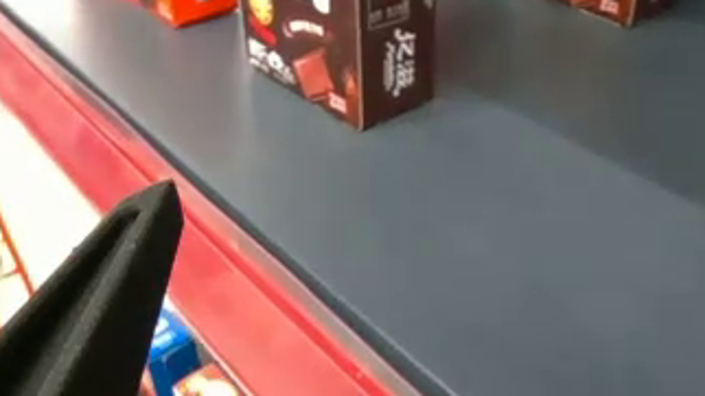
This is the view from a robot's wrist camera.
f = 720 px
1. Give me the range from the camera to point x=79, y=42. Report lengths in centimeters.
Roughly 41 centimeters.
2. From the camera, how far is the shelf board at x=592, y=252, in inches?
10 inches from the camera.
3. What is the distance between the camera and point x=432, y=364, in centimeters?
The camera is 22 centimeters from point x=432, y=364.
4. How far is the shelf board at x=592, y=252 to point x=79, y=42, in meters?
The distance is about 0.30 meters.
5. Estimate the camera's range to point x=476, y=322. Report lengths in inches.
Looks like 9 inches.
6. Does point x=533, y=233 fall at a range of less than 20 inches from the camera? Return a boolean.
true
